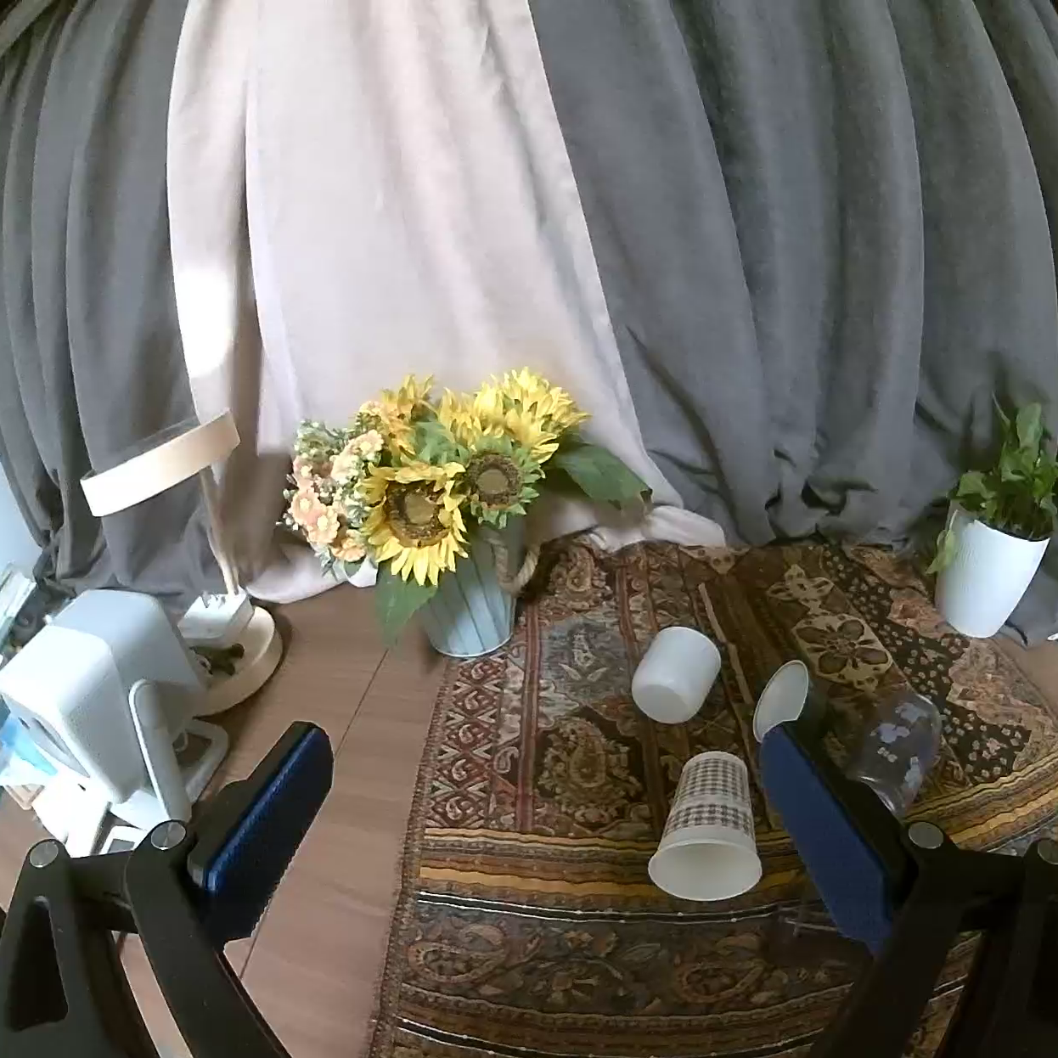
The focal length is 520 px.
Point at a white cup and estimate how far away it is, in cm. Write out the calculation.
Position in the image: (676, 673)
Opposite edges: (651, 719), (699, 631)
Size in pixels = sqrt((699 - 651)**2 + (719 - 631)**2) = 100 px
Actual size ~ 8.7 cm
Distance = focal length * actual size / size in pixels = 520 * 8.7 / 100 = 45.2 cm
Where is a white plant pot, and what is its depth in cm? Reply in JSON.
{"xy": [986, 578], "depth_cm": 42.9}
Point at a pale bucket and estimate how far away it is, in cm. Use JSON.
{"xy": [471, 606], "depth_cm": 50.0}
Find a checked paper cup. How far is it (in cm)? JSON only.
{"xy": [707, 829], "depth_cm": 28.1}
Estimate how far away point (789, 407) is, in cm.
50.1
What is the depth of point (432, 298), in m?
0.472
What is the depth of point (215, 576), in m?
0.640
